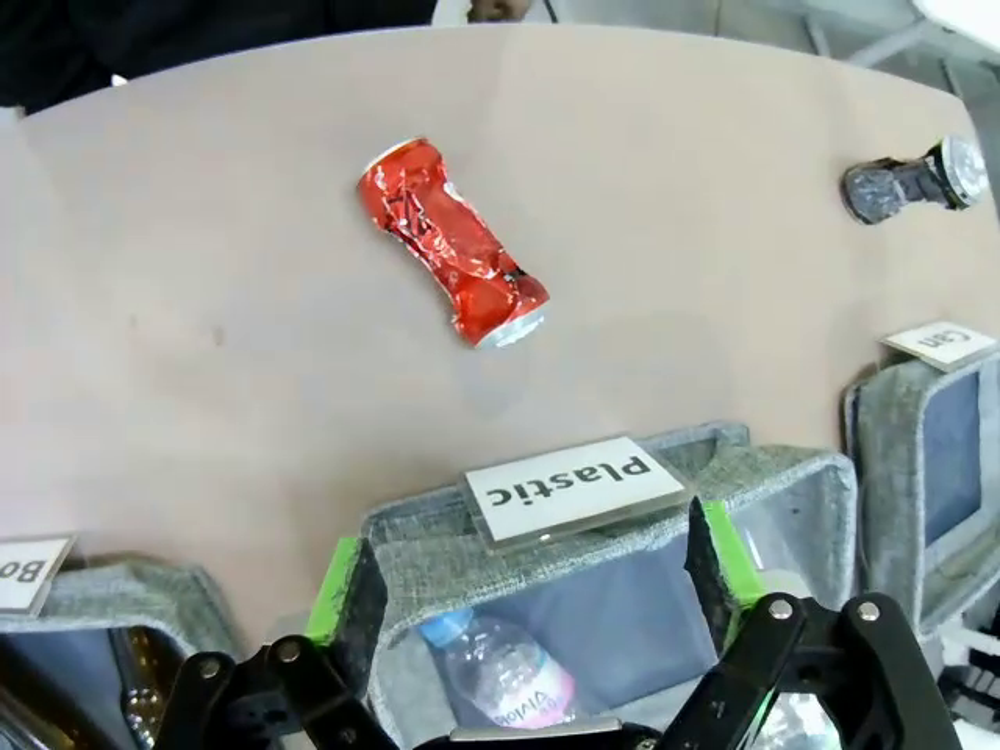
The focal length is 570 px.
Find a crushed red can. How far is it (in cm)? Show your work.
Pixel: (411, 199)
Endpoints: (381, 154), (522, 336)
Size in the image = sqrt((522 - 381)^2 + (336 - 154)^2) = 230 px
True size ≈ 12.7 cm
Depth = focal length * true size / size in the image = 570 * 12.7 / 230 = 31.5 cm
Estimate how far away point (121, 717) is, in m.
0.277
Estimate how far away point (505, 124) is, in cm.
34.4
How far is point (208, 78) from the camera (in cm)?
29.8
